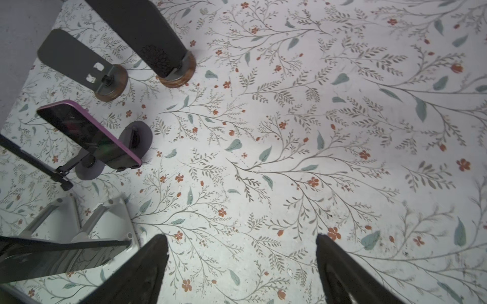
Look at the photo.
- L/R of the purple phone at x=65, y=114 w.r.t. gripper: left
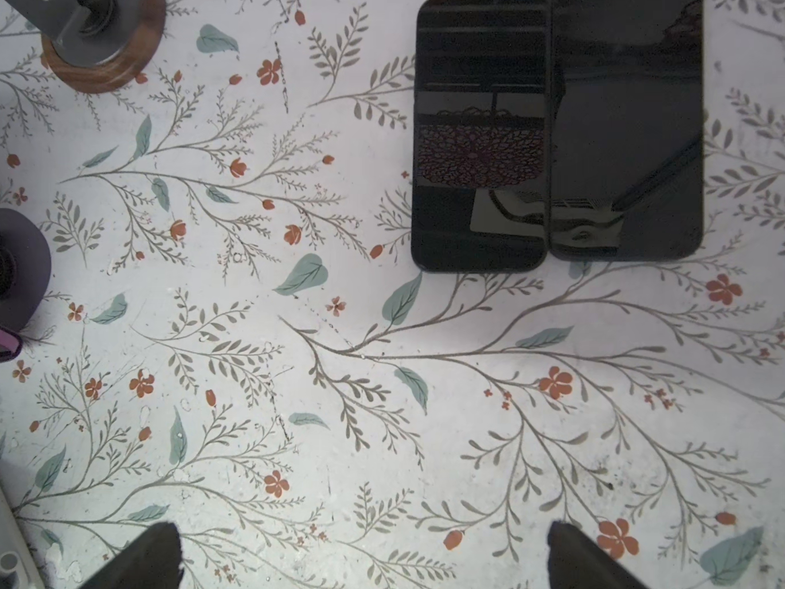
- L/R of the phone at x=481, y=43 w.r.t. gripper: right
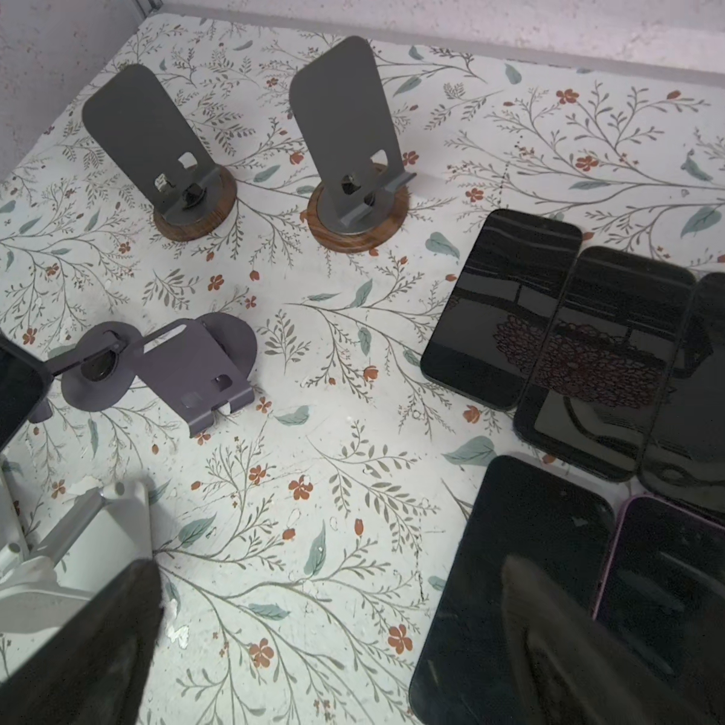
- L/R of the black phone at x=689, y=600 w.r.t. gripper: right
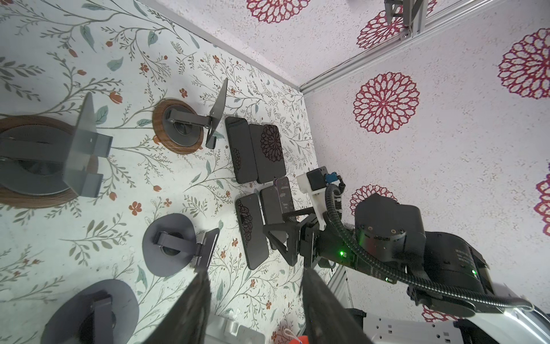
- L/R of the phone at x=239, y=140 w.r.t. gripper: left
